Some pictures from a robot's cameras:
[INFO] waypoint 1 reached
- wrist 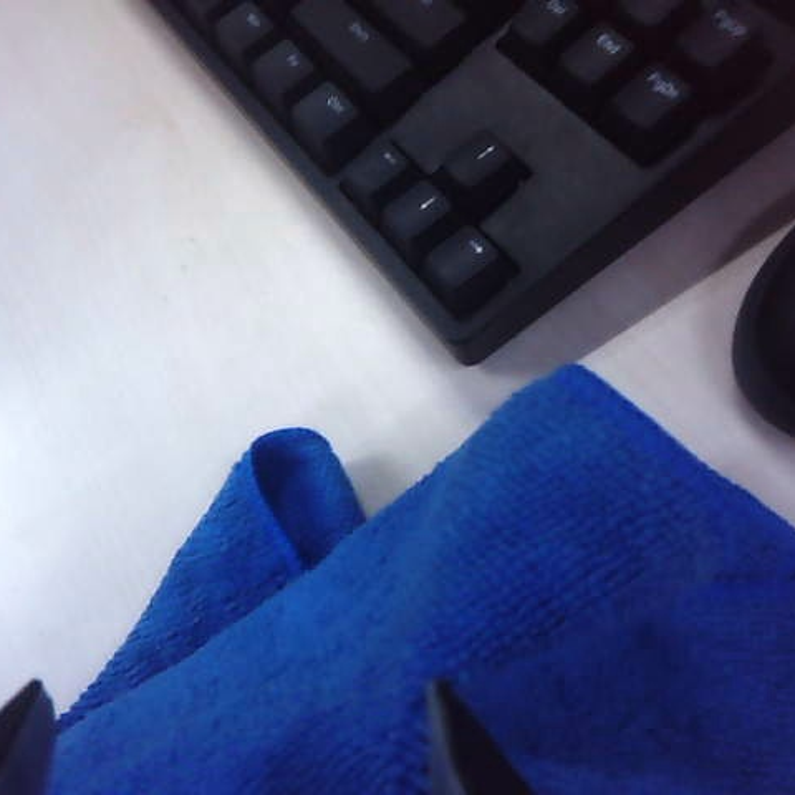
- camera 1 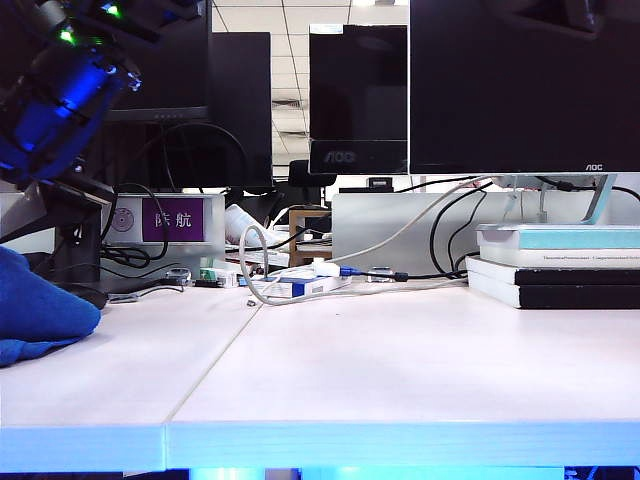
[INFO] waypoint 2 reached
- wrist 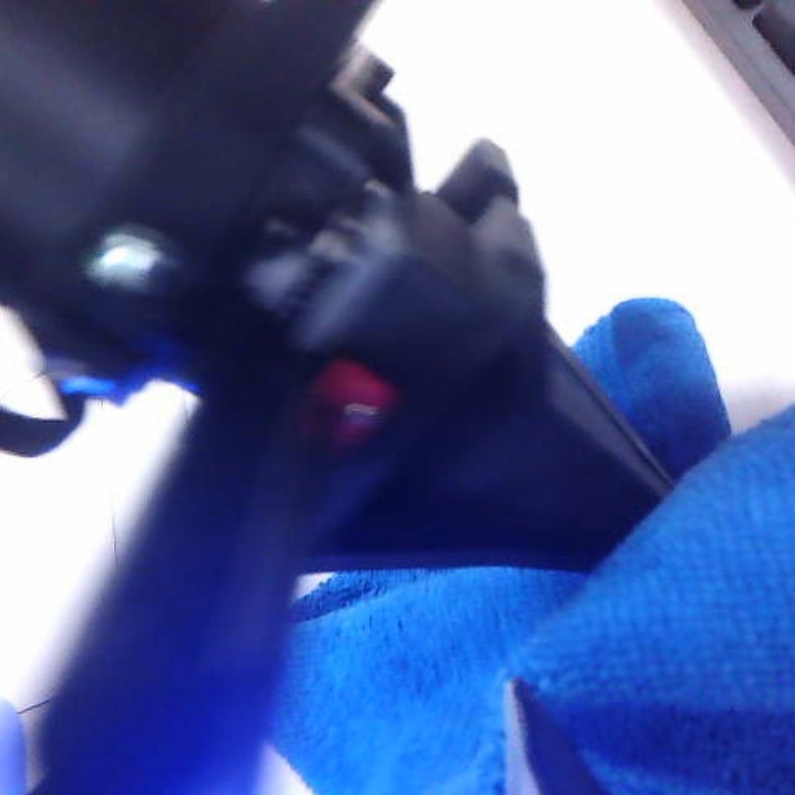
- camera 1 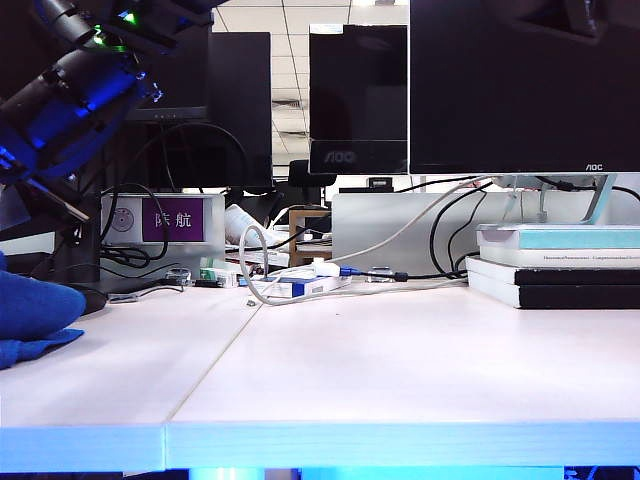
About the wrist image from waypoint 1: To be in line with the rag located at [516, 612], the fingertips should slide 4 centimetres to the right.
